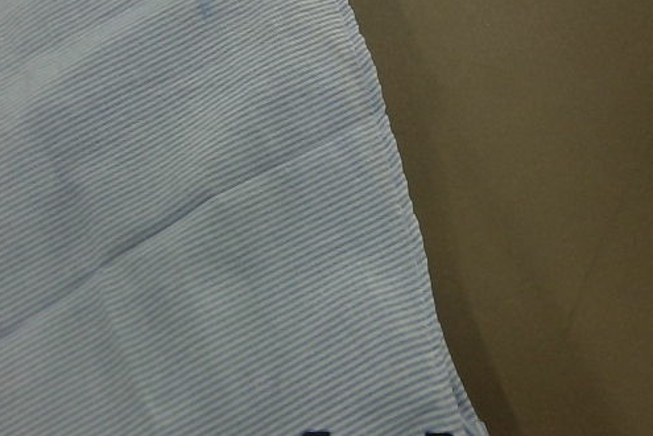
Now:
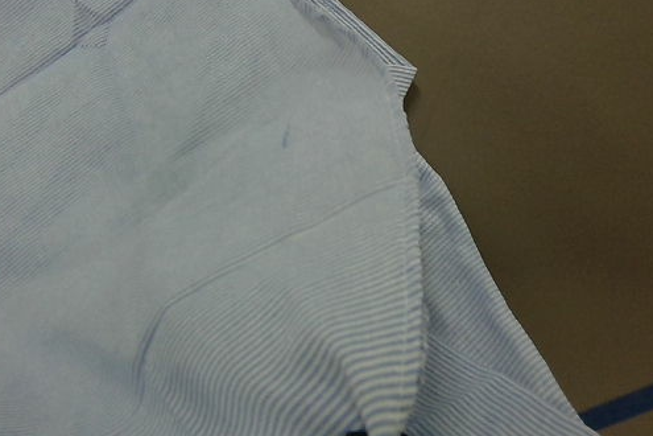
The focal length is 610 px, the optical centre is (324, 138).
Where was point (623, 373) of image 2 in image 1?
out of view
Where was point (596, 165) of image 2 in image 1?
out of view
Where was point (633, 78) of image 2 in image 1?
out of view
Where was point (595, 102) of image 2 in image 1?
out of view
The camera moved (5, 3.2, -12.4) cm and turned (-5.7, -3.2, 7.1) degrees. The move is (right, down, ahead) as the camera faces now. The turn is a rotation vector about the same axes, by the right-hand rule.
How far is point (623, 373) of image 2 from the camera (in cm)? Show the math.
Match in image 1: out of view, so can't triangulate
Estimated depth ≈ 29.0 cm
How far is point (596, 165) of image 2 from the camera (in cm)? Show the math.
Match in image 1: out of view, so can't triangulate
Estimated depth ≈ 31.4 cm
